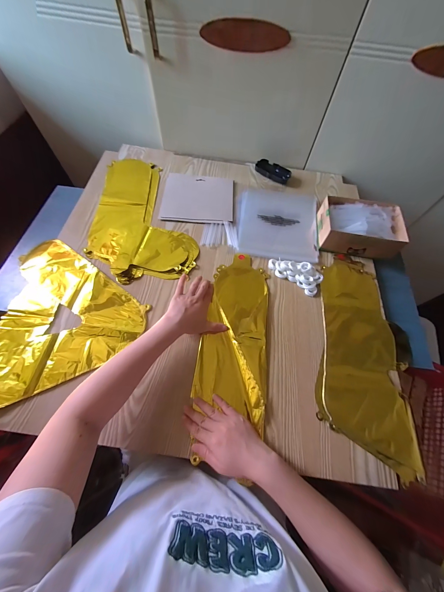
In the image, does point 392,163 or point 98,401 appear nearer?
point 98,401

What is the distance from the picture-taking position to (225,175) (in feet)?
2.31

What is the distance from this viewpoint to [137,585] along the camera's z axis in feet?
0.60

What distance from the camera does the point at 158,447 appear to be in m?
0.38

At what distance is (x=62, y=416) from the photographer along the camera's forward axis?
30.4 cm

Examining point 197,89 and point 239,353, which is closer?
point 239,353

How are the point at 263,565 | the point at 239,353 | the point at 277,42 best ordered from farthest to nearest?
the point at 277,42, the point at 239,353, the point at 263,565

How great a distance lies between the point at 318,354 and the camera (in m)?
0.47

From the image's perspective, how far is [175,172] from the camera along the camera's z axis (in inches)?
27.65

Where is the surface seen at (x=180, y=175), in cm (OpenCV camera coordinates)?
(-12.7, -37.0, 69.3)

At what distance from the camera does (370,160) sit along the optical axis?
0.73 meters

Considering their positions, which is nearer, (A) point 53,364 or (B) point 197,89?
(A) point 53,364

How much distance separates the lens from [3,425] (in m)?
0.39

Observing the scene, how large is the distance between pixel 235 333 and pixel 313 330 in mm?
171

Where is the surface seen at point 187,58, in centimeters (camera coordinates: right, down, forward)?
(-8.4, -58.4, 55.4)

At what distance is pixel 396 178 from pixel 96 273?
0.96 meters

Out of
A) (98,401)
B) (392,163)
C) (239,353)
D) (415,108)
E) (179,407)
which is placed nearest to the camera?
(98,401)

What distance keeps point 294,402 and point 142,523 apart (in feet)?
0.95

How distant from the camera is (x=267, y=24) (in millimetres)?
486

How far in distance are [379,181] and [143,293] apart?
85.6 cm

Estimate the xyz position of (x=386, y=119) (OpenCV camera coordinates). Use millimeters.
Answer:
(464, -497, 635)

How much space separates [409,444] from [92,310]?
25.80 inches

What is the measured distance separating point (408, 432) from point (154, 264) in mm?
614
